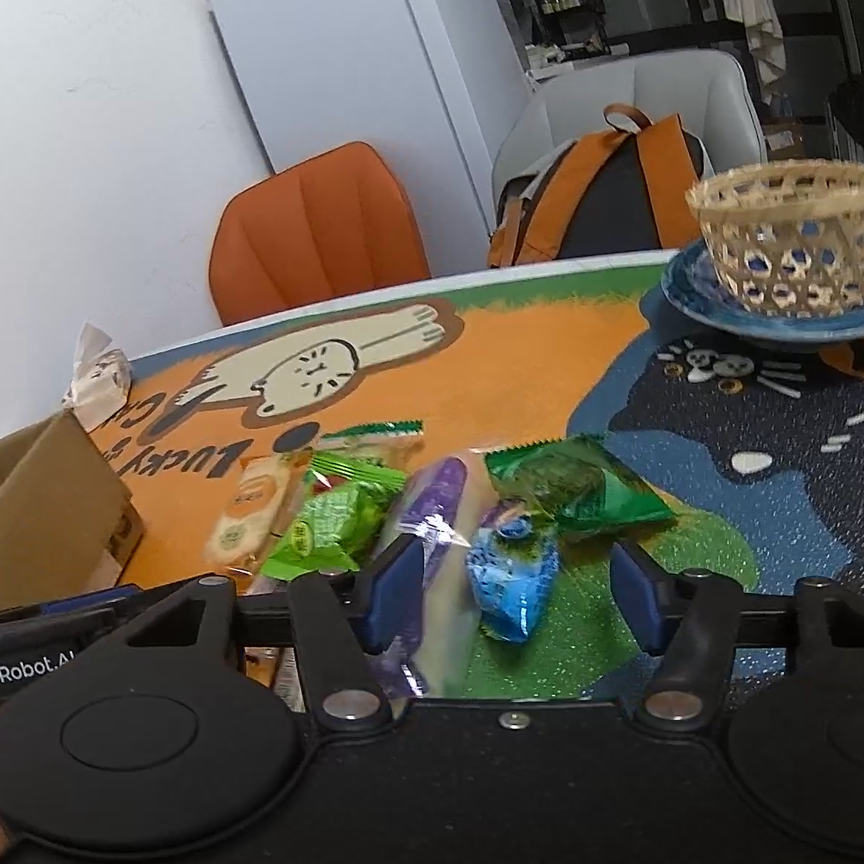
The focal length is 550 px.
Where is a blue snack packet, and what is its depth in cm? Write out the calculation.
Position in the image: (512, 561)
Endpoints: (467, 560), (550, 590)
Size in the image = sqrt((550 - 467)**2 + (590 - 560)**2) = 88 px
Physical size ~ 2.9 cm
Distance = focal length * physical size / size in the image = 550 * 2.9 / 88 = 18.1 cm
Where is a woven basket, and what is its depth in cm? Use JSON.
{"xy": [794, 233], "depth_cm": 22.3}
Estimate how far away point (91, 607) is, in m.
0.111
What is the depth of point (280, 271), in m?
1.092
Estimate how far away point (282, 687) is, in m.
0.143
